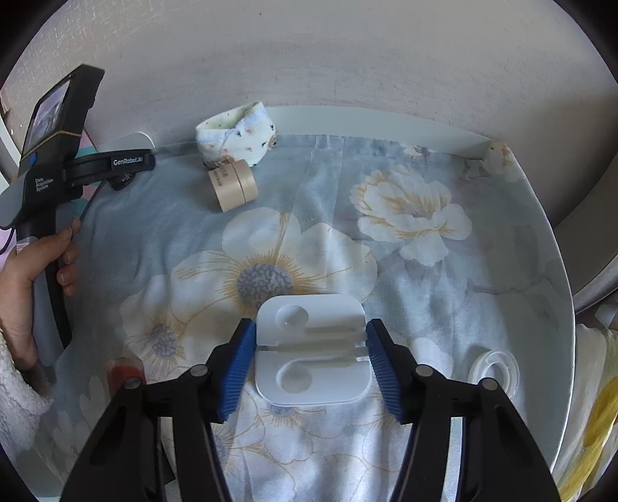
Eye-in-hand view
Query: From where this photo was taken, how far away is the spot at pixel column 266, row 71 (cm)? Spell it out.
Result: Sixteen centimetres.
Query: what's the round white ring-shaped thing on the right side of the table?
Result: Looks like a roll of white or clear tape
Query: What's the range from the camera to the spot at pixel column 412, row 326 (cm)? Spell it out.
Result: Twelve centimetres.
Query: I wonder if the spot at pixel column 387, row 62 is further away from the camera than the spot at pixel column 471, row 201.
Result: No.
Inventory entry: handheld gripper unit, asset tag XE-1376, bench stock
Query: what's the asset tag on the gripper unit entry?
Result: XE-1376
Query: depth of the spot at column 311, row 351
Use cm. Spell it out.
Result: Eleven centimetres.
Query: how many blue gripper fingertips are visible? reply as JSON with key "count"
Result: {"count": 2}
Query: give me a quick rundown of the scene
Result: A wrist or gripper camera looks down at a table covered with a blue-grey floral cloth, with a white rounded plastic item between two blue-tipped jaws. A small tan cylinder, a bundle of patterned fabric and a white ring are also on the table. At the left, a hand holds a black handheld device.
